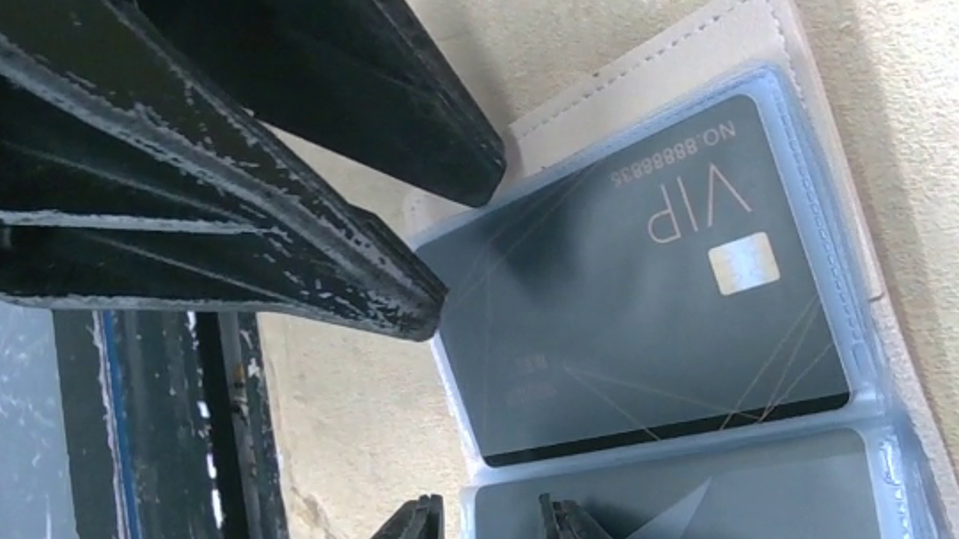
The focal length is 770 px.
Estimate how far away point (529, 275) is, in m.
0.161
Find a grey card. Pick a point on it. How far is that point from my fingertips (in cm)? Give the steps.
Where the fingertips would meet: pixel (488, 535), depth ≈ 14.6 cm
Grey card: pixel (635, 332), depth ≈ 14.5 cm
Forward = object depth − fingertip depth = 14.5 − 14.6 = -0.1 cm
Right of the fingertips ≈ 2.8 cm
Down from the fingertips ≈ -3.8 cm
Distance = √(forward² + right² + down²) = √((-0.1)² + 2.8² + (-3.8)²) = 4.7 cm
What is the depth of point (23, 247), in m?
0.132
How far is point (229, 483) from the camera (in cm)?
26.9
